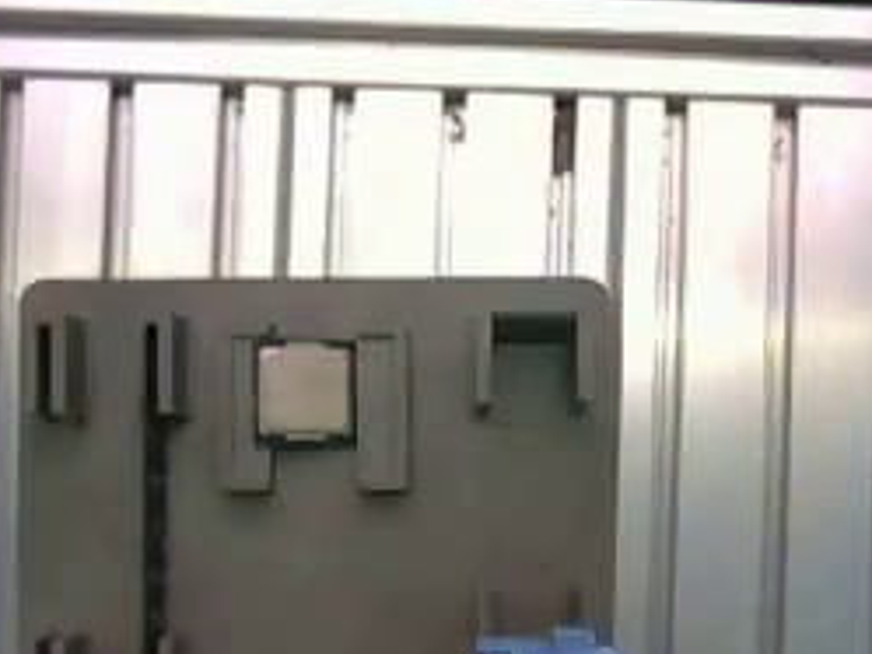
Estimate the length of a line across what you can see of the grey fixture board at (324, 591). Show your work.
True size ≈ 20.7 cm
Edge pixels: (22, 591), (611, 591)
Size in the image = 611 - 22 = 589 px
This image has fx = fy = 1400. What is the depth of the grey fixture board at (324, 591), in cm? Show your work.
Distance = focal length * true size / size in the image = 1400 * 20.7 / 589 = 49.2 cm
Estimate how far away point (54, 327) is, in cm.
46.7
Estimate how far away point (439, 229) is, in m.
0.503
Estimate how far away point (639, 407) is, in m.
0.501
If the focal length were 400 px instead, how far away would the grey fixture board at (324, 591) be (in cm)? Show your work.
Distance = focal length * true size / size in the image = 400 * 20.7 / 589 = 14.1 cm
